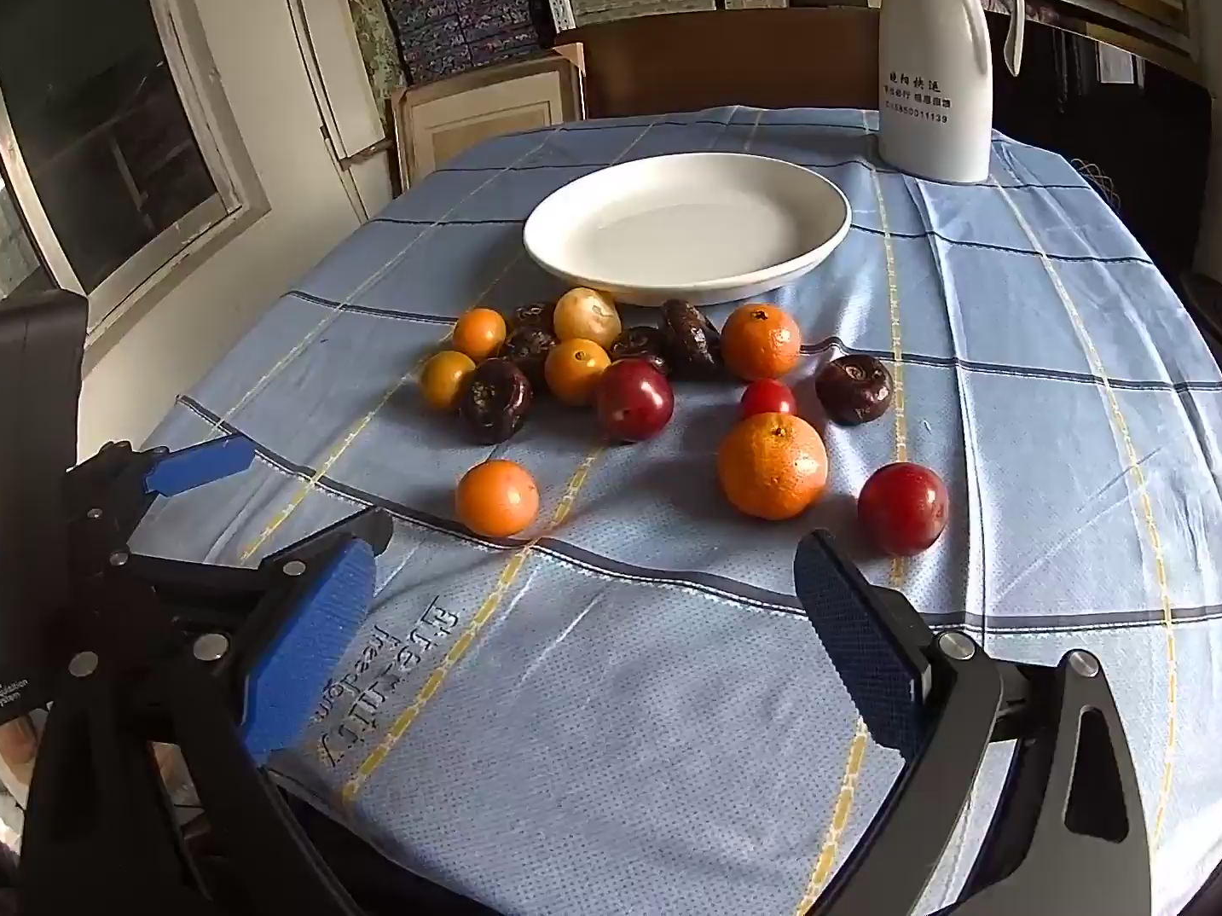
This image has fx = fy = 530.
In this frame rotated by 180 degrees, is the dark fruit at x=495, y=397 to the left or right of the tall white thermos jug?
right
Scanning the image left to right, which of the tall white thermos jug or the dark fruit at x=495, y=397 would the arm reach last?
the tall white thermos jug
